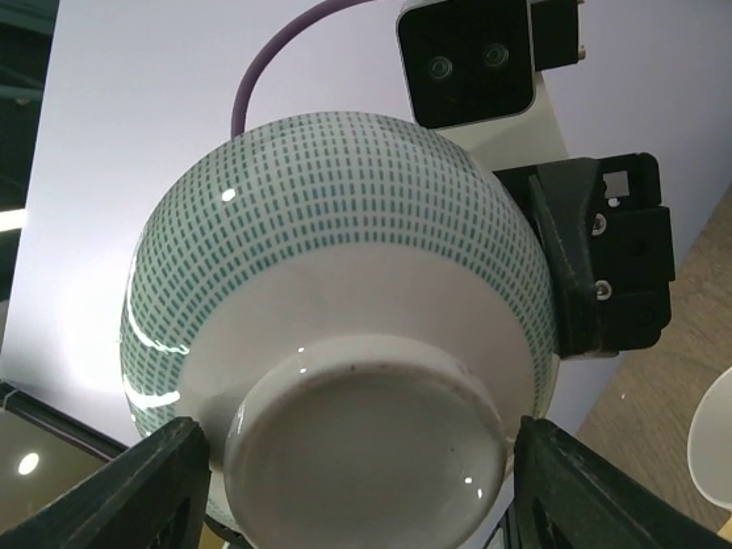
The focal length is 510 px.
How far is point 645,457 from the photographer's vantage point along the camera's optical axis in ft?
1.691

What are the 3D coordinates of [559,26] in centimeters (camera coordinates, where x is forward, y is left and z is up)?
(16.6, -6.3, 8.1)

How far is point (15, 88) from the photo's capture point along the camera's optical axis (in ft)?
8.180

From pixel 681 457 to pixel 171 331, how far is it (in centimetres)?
50.7

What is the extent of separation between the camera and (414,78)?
174mm

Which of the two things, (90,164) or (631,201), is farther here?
(90,164)

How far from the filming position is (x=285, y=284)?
8.9cm

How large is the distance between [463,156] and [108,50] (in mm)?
842

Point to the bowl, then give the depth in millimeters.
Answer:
[329,238], 92 millimeters

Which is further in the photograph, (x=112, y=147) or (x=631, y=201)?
(x=112, y=147)

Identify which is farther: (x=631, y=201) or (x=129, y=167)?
(x=129, y=167)

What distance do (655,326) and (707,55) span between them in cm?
59.8

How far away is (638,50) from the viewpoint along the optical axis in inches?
24.42

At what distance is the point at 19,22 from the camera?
238.1cm

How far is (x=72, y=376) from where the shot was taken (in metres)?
0.936

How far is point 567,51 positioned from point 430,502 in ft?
0.489

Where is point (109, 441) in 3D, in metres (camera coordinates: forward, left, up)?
(0.941, 0.476, -0.311)

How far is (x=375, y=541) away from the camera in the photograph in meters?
0.094
